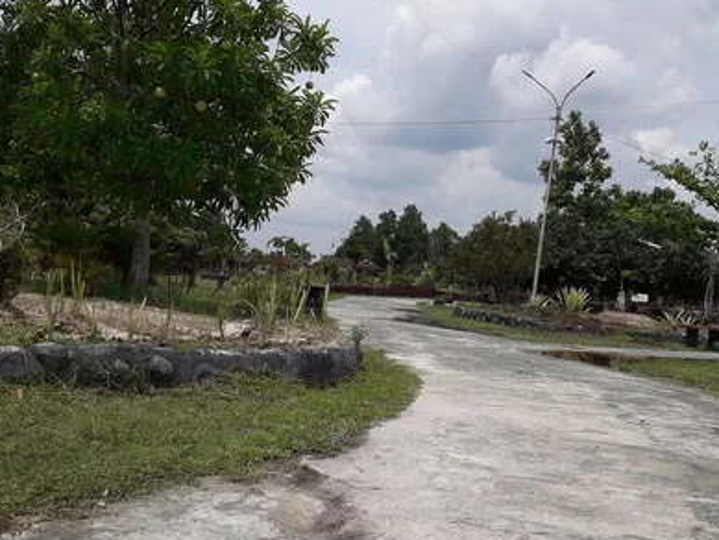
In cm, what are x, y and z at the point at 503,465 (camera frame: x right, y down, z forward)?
(98, 132, 588)

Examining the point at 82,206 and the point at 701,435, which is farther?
the point at 82,206

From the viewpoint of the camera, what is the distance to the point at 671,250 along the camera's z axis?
3353 cm

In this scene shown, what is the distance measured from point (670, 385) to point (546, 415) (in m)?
4.89

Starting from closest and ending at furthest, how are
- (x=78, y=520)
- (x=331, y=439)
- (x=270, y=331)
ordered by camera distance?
(x=78, y=520) → (x=331, y=439) → (x=270, y=331)

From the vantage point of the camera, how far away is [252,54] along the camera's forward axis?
11680mm

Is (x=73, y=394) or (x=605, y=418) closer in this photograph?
(x=73, y=394)

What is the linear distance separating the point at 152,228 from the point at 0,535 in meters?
12.4

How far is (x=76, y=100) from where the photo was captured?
12.6 m

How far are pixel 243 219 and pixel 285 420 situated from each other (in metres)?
7.66

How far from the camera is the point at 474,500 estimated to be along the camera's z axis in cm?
495

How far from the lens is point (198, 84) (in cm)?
1133

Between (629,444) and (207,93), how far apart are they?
7253 millimetres

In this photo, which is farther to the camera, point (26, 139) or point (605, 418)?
point (26, 139)

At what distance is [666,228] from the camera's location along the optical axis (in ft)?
86.5

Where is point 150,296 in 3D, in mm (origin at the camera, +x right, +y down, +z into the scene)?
(-3108, 395, 13165)

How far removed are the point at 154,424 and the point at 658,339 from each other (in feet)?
60.2

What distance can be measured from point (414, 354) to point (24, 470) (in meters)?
8.91

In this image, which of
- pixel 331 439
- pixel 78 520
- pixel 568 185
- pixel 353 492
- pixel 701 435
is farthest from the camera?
pixel 568 185

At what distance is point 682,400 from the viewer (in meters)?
10.5

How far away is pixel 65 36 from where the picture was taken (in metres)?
12.5

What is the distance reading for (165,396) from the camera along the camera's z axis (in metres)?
7.21

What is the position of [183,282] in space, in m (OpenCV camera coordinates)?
(-3.72, 0.25, 18.70)
